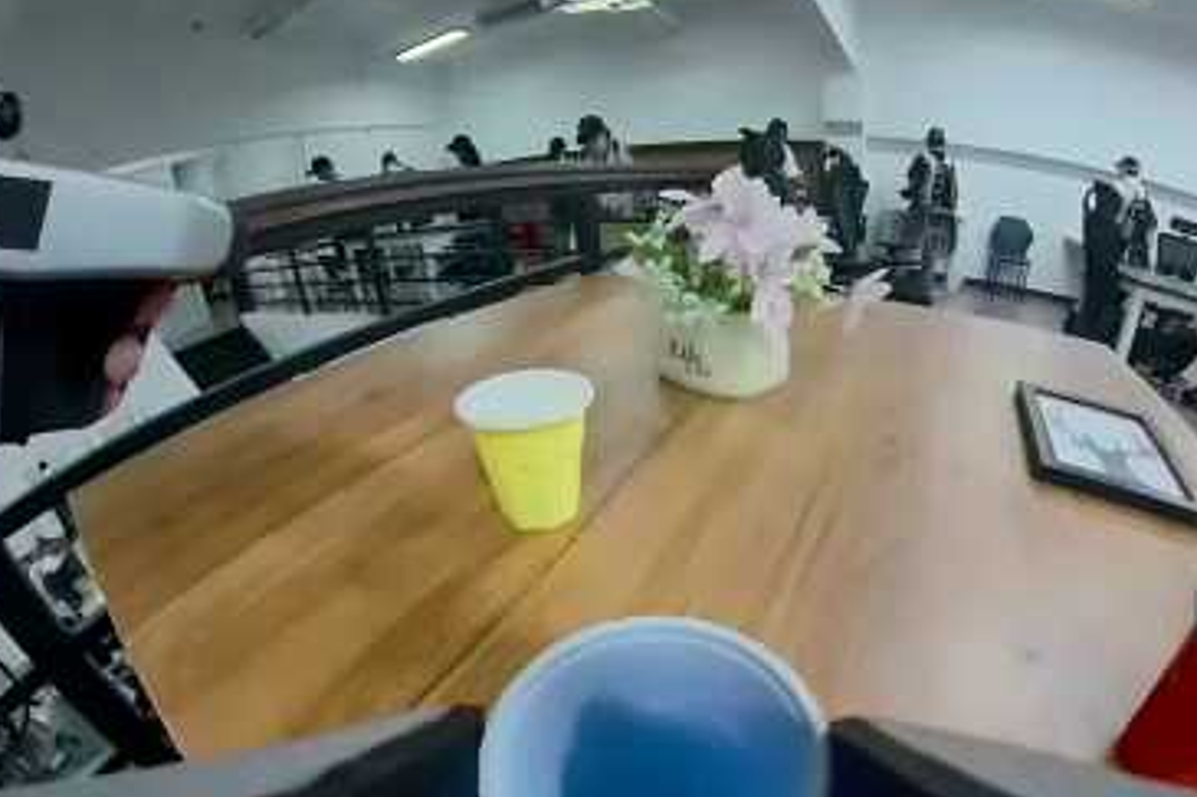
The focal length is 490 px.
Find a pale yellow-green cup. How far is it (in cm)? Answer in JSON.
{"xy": [542, 483], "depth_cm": 26.9}
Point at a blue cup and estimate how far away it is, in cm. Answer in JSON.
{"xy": [650, 762], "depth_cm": 10.9}
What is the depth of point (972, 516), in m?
0.29
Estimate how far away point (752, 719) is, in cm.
10.0
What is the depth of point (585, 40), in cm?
475.6
